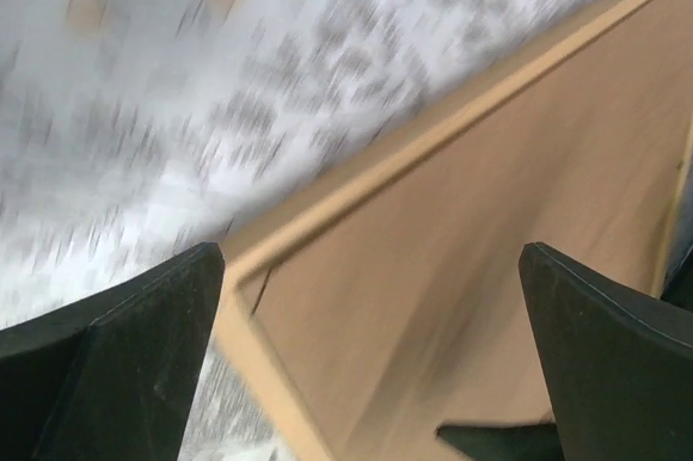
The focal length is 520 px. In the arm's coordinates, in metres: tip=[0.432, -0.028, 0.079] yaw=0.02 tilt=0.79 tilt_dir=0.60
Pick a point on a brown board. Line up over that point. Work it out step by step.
Brown board: at (376, 339)
Going straight down, the gripper lands at: (261, 170)
Offset right in the image ≈ 0.046 m
Offset up in the image ≈ -0.104 m
Image right, in the arm's axes = (cos(yaw), sin(yaw)) = (cos(0.02), sin(0.02)) = (1.000, 0.020)
Image up, in the arm's axes = (-sin(yaw), cos(yaw)) = (-0.020, 1.000)
Move = offset right · image right + offset up · image up = 0.046 · (1.000, 0.020) + (-0.104) · (-0.020, 1.000) = (0.048, -0.103) m
Goal = tip + move = (0.432, -0.028) + (0.048, -0.103) = (0.480, -0.131) m
Distance to move = √(0.048² + (-0.103)²) = 0.114 m
Lined up before moving (within 0.02 m)? 0.114 ≥ 0.02, so no
